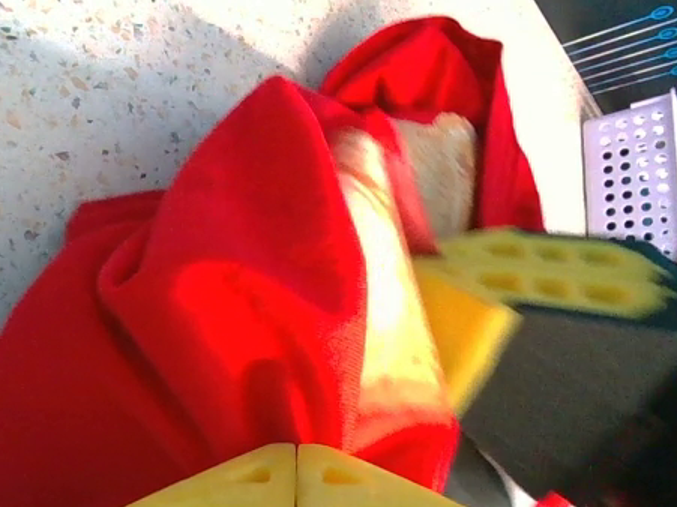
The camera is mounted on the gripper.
1. How far apart, point to point, are point (x=553, y=147) and point (x=219, y=300)? (in cm)
48.8 centimetres
2. Quick one: depth of point (x=656, y=333)? (in cm)
12.6 centimetres
3. What's the depth to point (x=219, y=300)? (in cm)
10.2 centimetres
4. In three-dimensional space, how far apart are point (x=113, y=468) and point (x=105, y=341)? (in cm)
2.4 centimetres
5. How far away from the viewer does point (x=113, y=468) sit? (in cm)
10.4 centimetres
